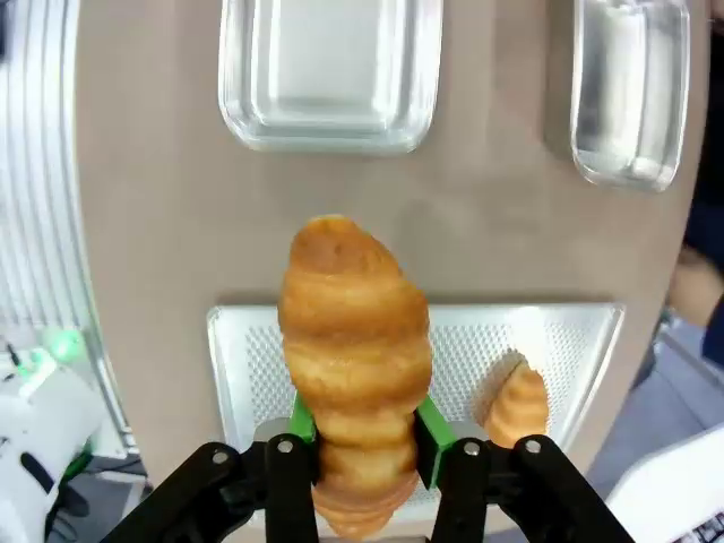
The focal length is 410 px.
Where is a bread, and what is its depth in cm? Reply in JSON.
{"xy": [353, 317], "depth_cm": 10.6}
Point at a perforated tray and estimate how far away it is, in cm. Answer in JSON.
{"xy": [567, 339], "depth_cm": 39.0}
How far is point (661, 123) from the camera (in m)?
0.276
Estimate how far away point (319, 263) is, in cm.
10.8
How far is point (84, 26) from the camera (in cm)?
21.7
